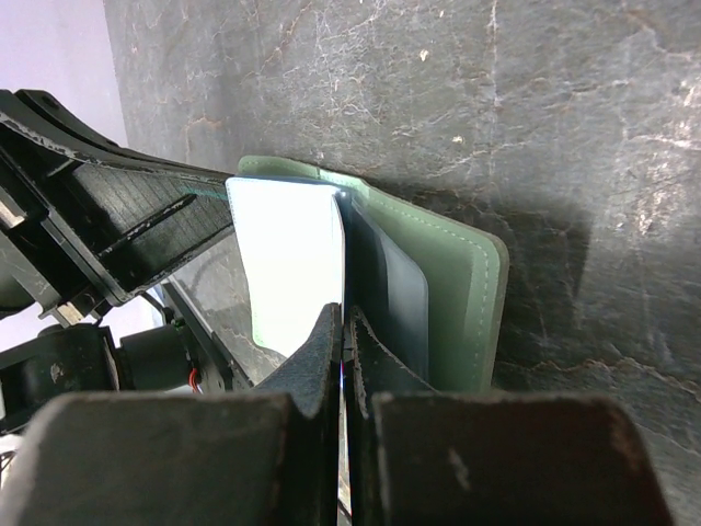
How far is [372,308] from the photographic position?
15.3 centimetres

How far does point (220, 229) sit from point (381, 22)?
118mm

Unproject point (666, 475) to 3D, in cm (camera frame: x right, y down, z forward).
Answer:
(6.7, 4.4, 9.0)

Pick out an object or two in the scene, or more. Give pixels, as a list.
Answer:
- dark clear pocket (389, 285)

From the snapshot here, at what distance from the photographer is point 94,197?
0.620 ft

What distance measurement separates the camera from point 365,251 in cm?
15.1

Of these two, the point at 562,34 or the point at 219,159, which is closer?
the point at 562,34

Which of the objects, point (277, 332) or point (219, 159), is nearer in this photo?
point (277, 332)

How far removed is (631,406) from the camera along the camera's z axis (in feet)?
0.303

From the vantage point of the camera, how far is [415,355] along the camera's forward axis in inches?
5.36

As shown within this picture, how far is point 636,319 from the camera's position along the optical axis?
0.088m

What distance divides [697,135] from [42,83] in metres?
0.649

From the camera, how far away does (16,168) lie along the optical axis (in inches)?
6.77

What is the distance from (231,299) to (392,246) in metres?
0.210

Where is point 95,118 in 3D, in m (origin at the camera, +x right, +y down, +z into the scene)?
(-0.334, -0.192, 0.561)

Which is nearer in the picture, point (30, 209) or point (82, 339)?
point (30, 209)

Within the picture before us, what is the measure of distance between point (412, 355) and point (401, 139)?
6.8 cm

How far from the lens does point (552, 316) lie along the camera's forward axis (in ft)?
0.340
